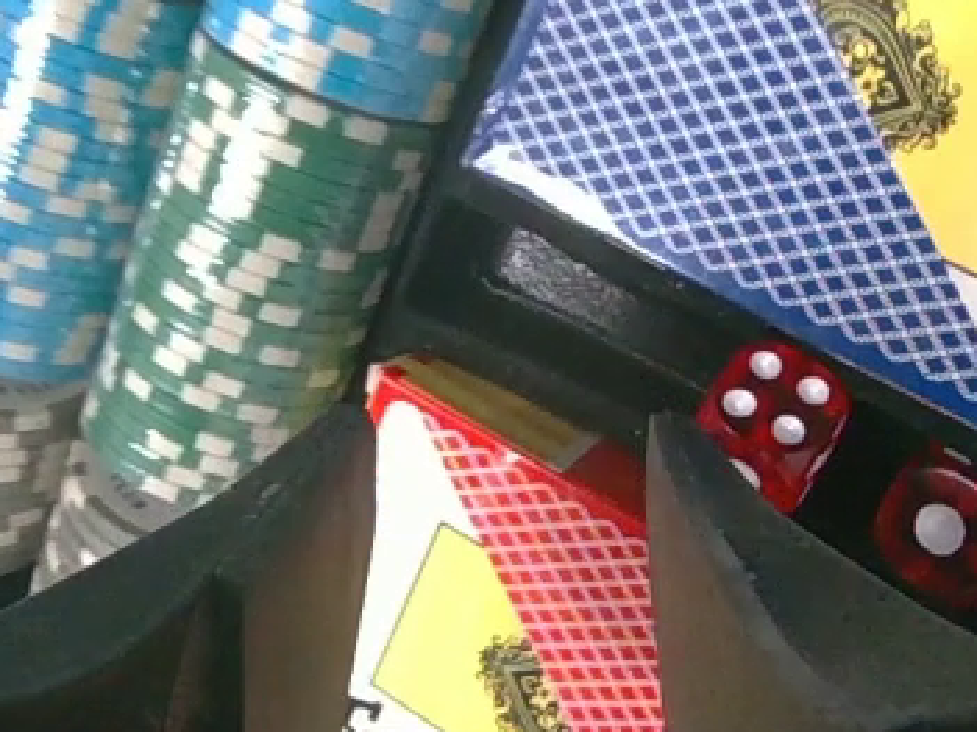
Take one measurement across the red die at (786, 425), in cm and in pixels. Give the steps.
Real size ~ 1.8 cm
Opposite edges: (721, 372), (827, 458)
Size in pixels = sqrt((827 - 721)**2 + (458 - 372)**2) = 136 px
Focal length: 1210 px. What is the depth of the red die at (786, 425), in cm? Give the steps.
Depth = focal length * real size / size in pixels = 1210 * 1.8 / 136 = 16.0 cm
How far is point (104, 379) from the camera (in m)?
0.187
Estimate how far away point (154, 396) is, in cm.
18.0
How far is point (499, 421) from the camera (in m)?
0.180
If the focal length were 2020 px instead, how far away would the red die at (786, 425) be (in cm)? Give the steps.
Depth = focal length * real size / size in pixels = 2020 * 1.8 / 136 = 26.7 cm
